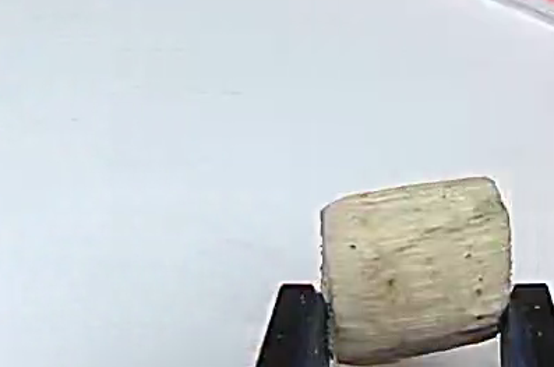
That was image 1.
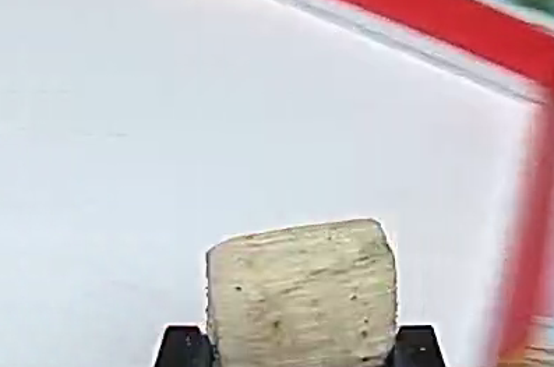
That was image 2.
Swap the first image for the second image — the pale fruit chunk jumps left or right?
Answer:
left
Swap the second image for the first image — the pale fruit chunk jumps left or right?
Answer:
right
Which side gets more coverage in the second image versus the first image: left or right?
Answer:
right
